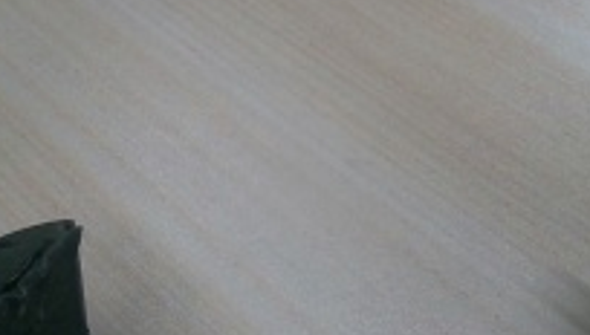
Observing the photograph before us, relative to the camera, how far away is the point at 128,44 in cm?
13.4

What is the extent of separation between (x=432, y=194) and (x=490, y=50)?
0.038 metres

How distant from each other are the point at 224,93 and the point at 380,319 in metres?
0.054

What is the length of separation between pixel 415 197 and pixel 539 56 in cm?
4.4

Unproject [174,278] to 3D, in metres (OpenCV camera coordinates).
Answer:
(-0.020, 0.019, 0.106)

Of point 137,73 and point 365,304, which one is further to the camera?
point 137,73

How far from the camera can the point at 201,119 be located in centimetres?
12.3

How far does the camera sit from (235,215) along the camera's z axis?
113mm

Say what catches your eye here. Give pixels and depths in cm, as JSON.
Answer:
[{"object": "table", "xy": [334, 79], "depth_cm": 12.9}]

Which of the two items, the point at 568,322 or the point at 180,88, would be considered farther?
the point at 180,88

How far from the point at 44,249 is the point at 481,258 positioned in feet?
0.232

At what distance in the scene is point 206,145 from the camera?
0.394 feet

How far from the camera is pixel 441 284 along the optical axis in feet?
0.347

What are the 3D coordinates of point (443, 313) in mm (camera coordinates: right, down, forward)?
(25, 24, 103)

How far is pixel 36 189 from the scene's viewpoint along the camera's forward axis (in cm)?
11.5

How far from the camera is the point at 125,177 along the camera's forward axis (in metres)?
0.117

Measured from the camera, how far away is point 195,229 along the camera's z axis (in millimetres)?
111

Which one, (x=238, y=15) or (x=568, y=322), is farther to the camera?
(x=238, y=15)
